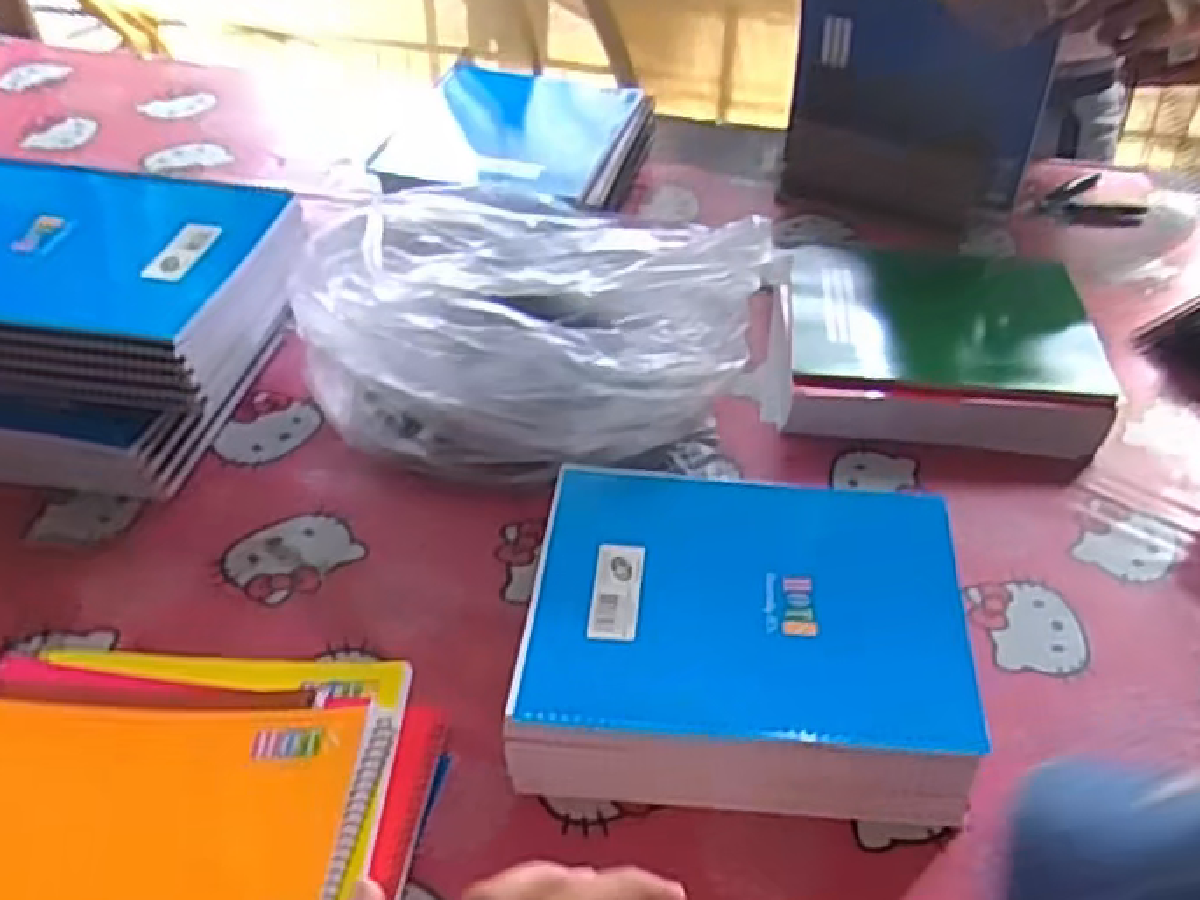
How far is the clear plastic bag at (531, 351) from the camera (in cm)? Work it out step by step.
Endpoints: (290, 307), (752, 354)
Real size ≈ 34.7 cm
Size in the image = √((752 - 290)² + (354 - 307)²) = 464 px
Focal length ≈ 1040 px
Depth = focal length × real size / size in the image = 1040 × 34.7 / 464 = 77.8 cm
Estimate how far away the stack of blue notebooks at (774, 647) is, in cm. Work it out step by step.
Endpoints: (501, 726), (987, 726)
Real size ≈ 28.8 cm
Size in the image = 987 - 501 = 486 px
Depth = focal length × real size / size in the image = 1040 × 28.8 / 486 = 61.6 cm
